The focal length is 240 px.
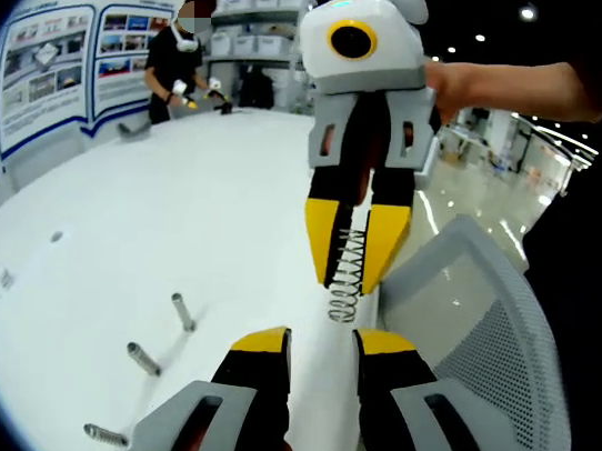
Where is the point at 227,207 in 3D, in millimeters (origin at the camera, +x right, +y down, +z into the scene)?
(-149, -36, 457)

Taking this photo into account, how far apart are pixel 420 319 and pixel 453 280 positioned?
0.065m

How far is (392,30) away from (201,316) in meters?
0.319

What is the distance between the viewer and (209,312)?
0.850 ft

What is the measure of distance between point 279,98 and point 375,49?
95.21 inches

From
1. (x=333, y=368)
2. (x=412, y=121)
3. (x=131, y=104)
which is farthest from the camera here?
(x=131, y=104)

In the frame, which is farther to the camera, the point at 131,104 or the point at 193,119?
the point at 131,104

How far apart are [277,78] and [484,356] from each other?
2588mm

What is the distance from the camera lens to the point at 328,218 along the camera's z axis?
0.126 m

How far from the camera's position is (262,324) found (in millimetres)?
258

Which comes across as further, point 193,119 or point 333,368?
point 193,119

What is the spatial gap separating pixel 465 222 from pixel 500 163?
20.400 feet

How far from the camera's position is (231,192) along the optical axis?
0.507m

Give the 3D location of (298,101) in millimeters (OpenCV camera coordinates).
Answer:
(-53, -1521, 2619)

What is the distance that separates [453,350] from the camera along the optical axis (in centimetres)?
18.3

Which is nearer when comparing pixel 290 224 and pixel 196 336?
pixel 196 336

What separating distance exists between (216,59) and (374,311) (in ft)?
8.895

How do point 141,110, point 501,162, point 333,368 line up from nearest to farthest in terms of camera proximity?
point 333,368 < point 141,110 < point 501,162

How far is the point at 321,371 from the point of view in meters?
0.216

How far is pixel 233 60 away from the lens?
6.843 feet

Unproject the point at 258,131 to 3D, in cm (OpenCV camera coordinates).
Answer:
(-20.3, -43.2, 101.8)

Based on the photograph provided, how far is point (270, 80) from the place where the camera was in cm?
203.7

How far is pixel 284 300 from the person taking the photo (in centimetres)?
29.3
